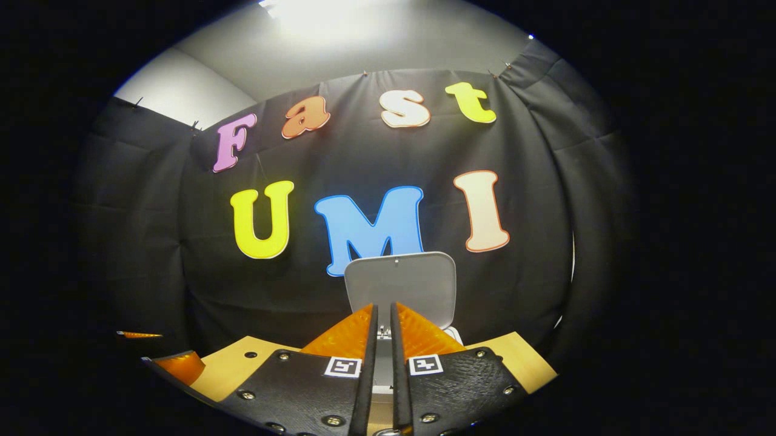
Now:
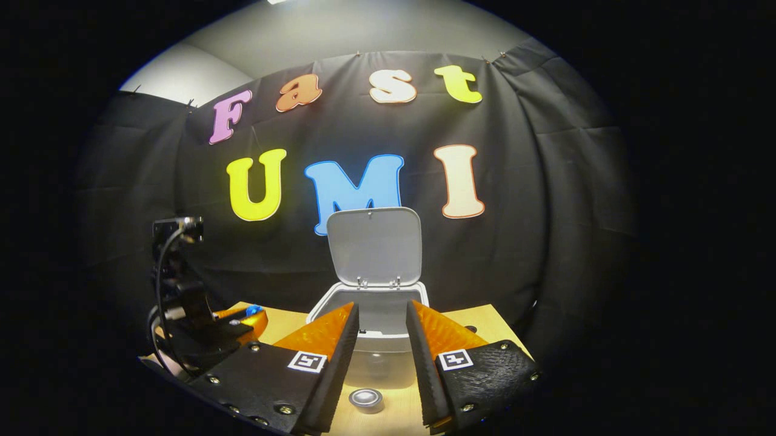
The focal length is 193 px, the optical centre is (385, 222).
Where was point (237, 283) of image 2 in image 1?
[244, 319]
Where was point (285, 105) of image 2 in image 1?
[292, 130]
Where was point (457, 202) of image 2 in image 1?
[481, 234]
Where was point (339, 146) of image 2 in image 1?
[351, 177]
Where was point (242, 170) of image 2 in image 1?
[247, 203]
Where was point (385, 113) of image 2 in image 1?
[399, 139]
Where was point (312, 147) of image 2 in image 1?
[322, 179]
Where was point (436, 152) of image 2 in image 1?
[456, 181]
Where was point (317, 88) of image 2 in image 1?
[325, 111]
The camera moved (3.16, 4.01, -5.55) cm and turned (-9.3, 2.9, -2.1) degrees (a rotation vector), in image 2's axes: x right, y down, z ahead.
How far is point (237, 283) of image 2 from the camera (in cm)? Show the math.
Match in image 1: (244, 319)
Lens distortion: too large to triangulate
Depth by eye ≈ 67.3 cm
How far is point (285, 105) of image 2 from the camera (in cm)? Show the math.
Match in image 1: (292, 130)
Lens distortion: too large to triangulate
Depth by eye ≈ 59.3 cm
